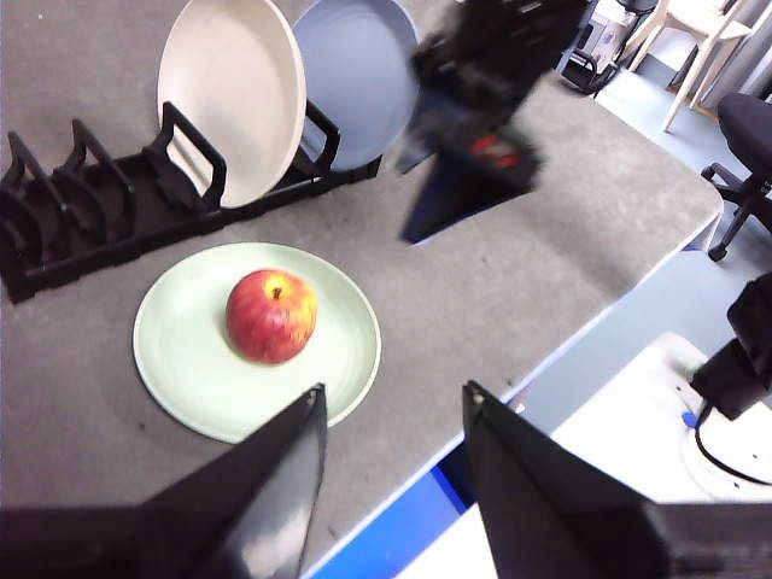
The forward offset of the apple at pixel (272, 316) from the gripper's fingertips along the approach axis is 27cm.
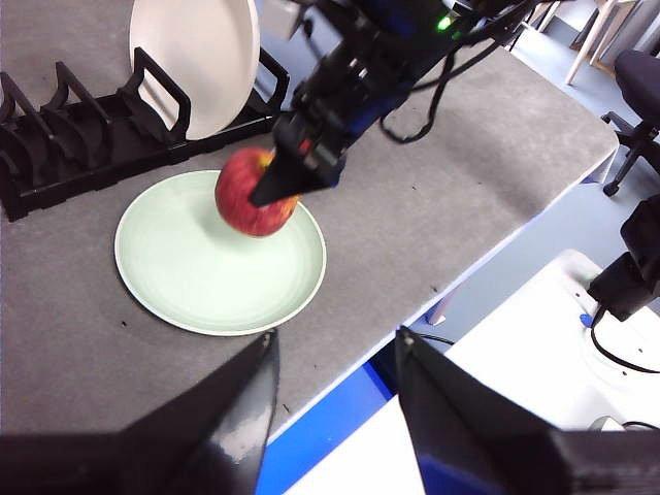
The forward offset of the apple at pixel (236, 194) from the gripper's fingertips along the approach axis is 29cm.
